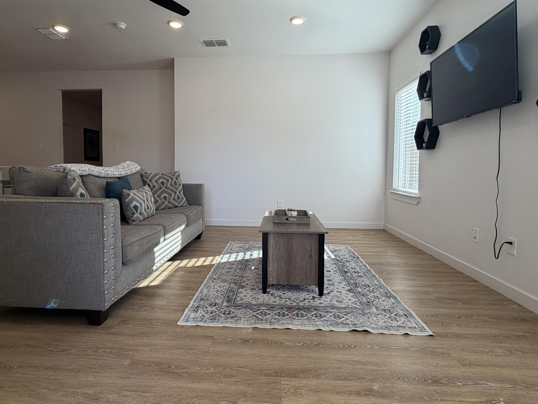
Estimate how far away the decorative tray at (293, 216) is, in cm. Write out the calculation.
Edges: (273, 216), (309, 216)
Real size ≈ 33.3 cm
Apparent size = 309 - 273 = 36 px
Focal length ≈ 300 px
Distance = focal length * real size / apparent size = 300 * 33.3 / 36 = 277.5 cm
